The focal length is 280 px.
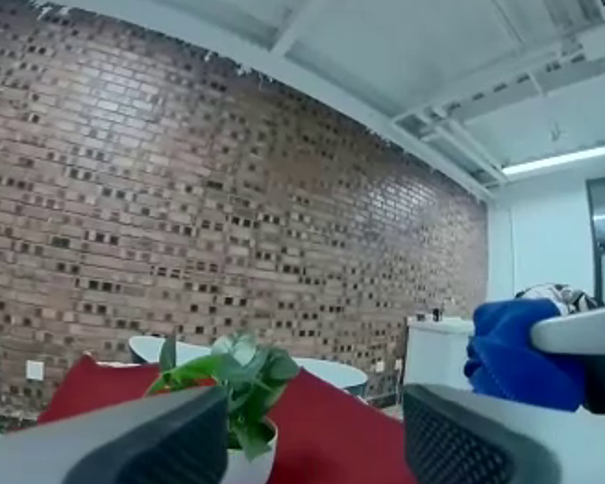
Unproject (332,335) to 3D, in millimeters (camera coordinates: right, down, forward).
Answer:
(238, 770, 2238)

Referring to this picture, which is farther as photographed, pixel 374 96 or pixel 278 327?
pixel 374 96

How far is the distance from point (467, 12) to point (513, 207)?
127.64 inches

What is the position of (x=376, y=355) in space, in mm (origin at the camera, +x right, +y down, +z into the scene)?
(692, 1082, 2497)

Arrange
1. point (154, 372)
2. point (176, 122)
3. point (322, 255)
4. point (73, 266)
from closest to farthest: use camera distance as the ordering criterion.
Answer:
point (154, 372) → point (73, 266) → point (176, 122) → point (322, 255)

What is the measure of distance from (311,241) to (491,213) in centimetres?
357.5

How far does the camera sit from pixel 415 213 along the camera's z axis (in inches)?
117.88

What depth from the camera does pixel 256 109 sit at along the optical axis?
2.058 m

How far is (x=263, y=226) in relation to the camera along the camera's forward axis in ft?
6.576

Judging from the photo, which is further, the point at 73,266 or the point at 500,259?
the point at 500,259

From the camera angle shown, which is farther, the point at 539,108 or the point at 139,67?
the point at 539,108

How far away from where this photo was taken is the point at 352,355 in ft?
7.677

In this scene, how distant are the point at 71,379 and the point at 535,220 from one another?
504.1 centimetres

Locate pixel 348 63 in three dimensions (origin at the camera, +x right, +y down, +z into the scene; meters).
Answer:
(0.431, -1.750, 2.467)

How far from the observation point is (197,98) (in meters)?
1.821

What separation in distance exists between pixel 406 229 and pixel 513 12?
2.248m

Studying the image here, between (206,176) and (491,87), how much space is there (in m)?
2.979

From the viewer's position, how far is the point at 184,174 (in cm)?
173.5

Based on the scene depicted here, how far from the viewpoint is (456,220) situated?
11.490 feet

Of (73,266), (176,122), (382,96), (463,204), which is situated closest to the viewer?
(73,266)

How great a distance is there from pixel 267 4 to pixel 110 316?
254.1cm

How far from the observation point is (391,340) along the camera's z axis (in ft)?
8.606

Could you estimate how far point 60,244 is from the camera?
132.3 cm
